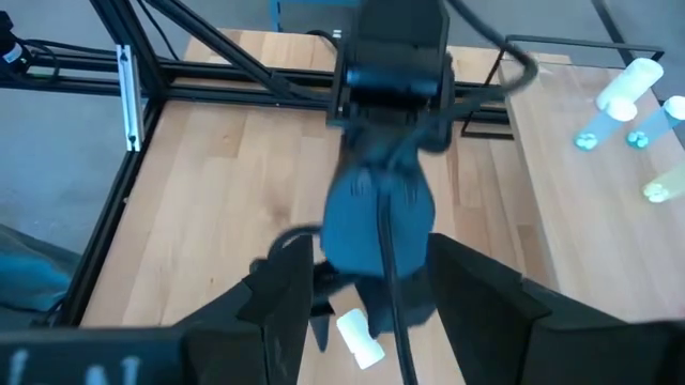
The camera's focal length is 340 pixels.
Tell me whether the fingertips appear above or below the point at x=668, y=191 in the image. The fingertips appear below the point at x=668, y=191 in the image.
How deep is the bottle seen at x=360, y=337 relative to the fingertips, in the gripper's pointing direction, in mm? About 222 millimetres, forward only.
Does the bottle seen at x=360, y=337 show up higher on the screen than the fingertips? No.
